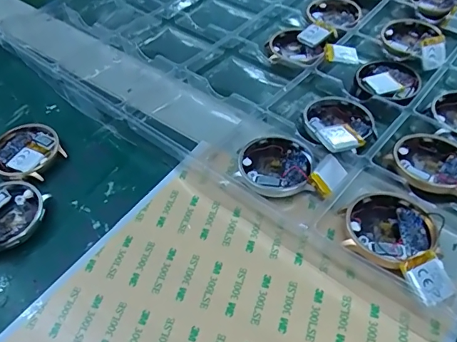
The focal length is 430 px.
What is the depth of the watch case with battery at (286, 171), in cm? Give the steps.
Edges: (238, 171), (347, 172)
True size ≈ 6.4 cm
Apparent size = sqrt((347 - 238)^2 + (172 - 171)^2) = 109 px
Depth = focal length * true size / apparent size = 430 * 6.4 / 109 = 25.2 cm
